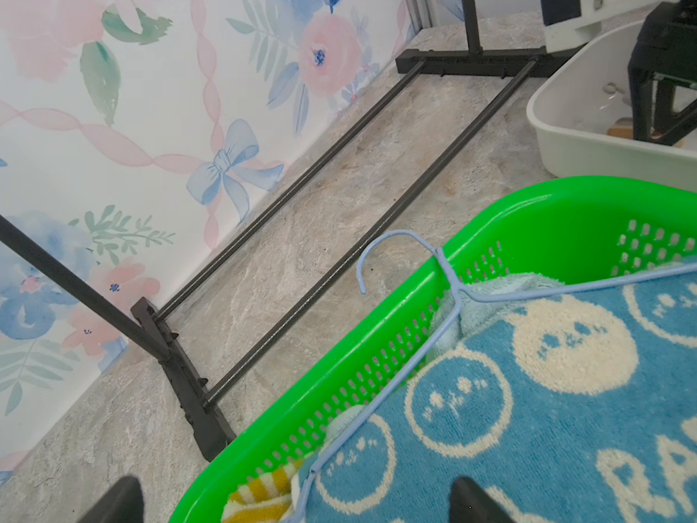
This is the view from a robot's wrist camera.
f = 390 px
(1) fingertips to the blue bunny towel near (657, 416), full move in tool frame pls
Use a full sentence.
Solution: The fingertips will meet the blue bunny towel near (657, 416) after a gripper-frame move of 5.5 inches to the right, 1.2 inches down and 2.0 inches forward.
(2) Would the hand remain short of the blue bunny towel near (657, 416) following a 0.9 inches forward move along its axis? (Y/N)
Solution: Y
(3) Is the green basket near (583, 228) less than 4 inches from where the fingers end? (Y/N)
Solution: N
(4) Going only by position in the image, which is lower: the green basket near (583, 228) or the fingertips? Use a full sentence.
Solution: In the image, the fingertips appear lower than the green basket near (583, 228).
